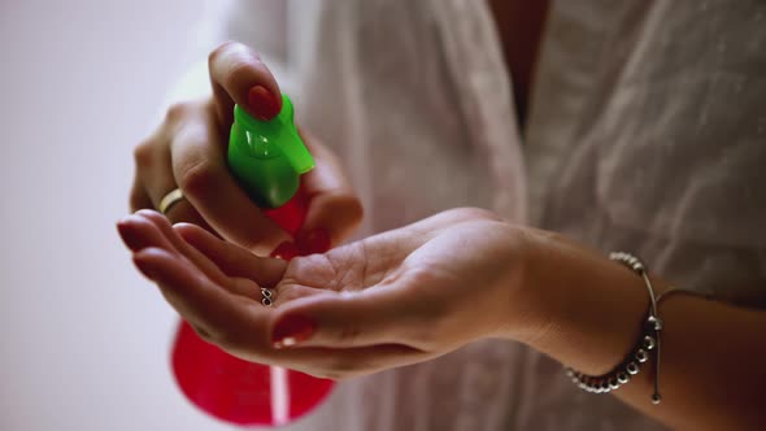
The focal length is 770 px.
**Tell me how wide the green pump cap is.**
31 mm

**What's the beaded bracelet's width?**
56 mm

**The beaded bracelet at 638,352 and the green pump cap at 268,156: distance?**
183 mm

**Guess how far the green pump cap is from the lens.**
302 mm

